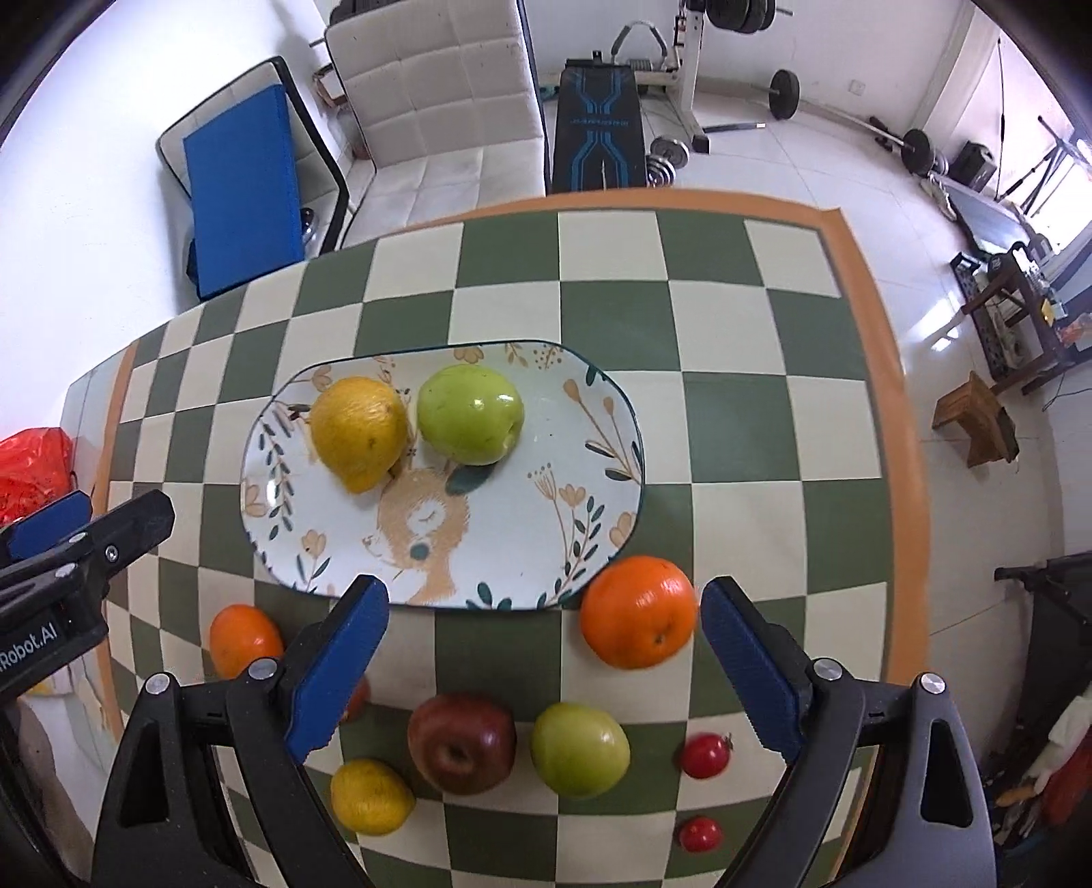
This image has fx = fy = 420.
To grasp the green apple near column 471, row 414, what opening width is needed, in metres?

That'd be about 0.059 metres.

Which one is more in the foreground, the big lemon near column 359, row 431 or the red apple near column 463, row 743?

It's the red apple.

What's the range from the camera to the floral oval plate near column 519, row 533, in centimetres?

The floral oval plate near column 519, row 533 sits about 24.3 centimetres away.

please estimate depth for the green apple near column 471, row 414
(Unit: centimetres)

Looks like 21.4 centimetres.

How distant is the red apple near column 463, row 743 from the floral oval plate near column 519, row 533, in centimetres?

Best guess: 12.4 centimetres.

